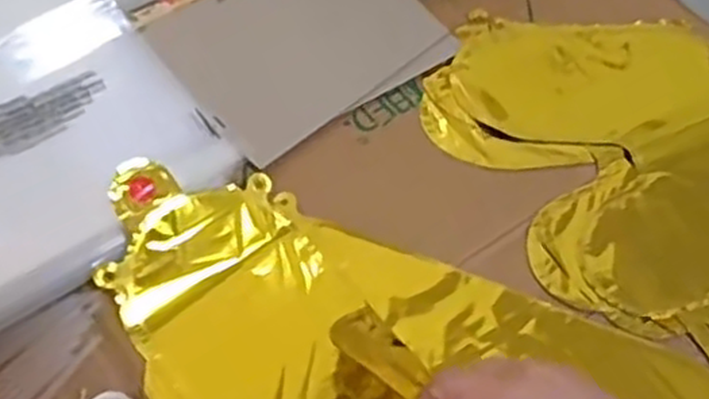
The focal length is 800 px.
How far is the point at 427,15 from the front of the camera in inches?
26.02

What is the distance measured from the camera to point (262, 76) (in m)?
0.61

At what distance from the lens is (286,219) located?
555 mm

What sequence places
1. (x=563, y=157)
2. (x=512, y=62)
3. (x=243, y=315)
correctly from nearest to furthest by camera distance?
(x=243, y=315), (x=563, y=157), (x=512, y=62)

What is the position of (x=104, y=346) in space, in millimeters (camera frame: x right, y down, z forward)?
(-153, 92, 512)

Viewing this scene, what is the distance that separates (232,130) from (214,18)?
4.59 inches

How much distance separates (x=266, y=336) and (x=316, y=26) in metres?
0.26

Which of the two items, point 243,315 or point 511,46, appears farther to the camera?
point 511,46

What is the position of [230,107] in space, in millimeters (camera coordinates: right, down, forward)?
(-86, -64, 591)

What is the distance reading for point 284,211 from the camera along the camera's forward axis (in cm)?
56.1

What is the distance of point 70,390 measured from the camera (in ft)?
1.64

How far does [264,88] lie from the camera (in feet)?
1.98

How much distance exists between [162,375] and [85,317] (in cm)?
6.8

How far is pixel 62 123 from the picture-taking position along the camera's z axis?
0.59 meters

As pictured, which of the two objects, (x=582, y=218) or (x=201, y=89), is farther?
(x=201, y=89)

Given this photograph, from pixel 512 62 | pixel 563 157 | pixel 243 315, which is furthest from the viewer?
pixel 512 62

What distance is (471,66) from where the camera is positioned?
2.068 feet

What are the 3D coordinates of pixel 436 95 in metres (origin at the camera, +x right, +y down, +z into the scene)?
(0.065, -0.080, 0.619)

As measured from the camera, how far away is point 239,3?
25.99 inches

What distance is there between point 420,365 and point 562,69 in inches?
10.97

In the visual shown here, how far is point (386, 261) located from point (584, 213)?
0.468 feet

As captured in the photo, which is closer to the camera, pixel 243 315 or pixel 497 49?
pixel 243 315

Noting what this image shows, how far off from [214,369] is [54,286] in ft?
0.38
